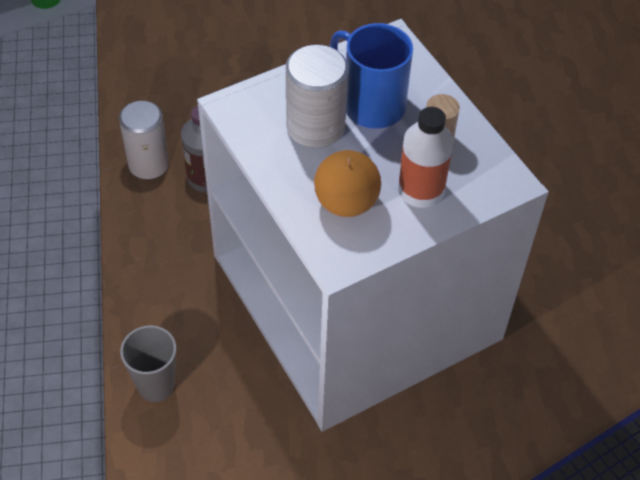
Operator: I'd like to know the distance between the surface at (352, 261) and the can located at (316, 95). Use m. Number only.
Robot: 0.20
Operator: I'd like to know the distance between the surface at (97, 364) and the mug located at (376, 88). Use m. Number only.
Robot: 1.52
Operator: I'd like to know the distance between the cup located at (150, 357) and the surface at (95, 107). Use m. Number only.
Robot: 1.69
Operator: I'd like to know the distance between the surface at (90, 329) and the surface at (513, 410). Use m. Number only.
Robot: 1.41
